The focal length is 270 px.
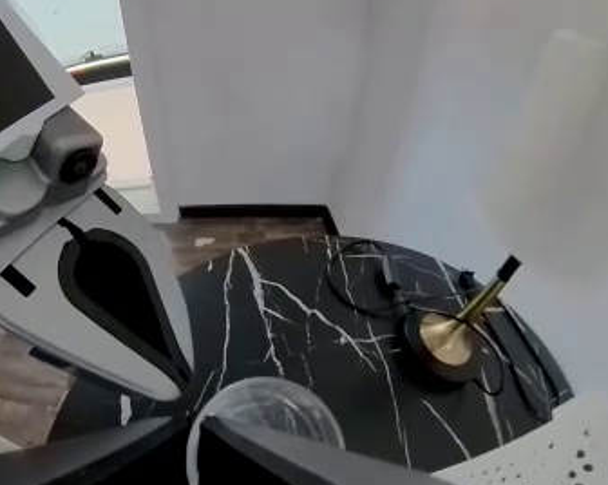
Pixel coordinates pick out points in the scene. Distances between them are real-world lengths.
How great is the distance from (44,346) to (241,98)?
147.2 centimetres

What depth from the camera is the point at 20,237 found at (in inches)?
2.61

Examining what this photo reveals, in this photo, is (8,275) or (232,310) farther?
(232,310)

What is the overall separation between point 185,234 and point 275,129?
32.37 inches

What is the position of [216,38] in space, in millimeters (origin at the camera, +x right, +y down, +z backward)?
(-321, -941, -1095)

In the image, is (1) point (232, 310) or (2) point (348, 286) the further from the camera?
(2) point (348, 286)

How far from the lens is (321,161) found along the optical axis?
1.635 meters

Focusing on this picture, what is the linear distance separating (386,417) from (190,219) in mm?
1702

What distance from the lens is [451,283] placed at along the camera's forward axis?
1.663 feet

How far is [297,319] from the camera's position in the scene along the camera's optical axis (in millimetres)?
385

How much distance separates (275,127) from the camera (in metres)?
1.452

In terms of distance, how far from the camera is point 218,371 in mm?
300

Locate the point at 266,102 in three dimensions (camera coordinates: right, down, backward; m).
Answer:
(-0.150, -0.709, -1.351)

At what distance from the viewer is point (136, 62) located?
1054 mm

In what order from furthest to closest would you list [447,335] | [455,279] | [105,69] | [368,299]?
[105,69]
[455,279]
[368,299]
[447,335]

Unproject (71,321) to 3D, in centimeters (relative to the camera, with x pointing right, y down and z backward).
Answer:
(-8.7, 2.9, -7.6)

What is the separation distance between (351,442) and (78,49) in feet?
7.663

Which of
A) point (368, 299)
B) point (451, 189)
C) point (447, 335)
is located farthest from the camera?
point (451, 189)

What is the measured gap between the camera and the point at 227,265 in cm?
44.7

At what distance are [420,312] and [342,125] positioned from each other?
1304 millimetres

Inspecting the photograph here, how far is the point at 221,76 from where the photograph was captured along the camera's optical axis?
3.992 ft

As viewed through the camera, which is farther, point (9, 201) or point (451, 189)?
point (451, 189)

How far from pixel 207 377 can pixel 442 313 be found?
1.063 feet
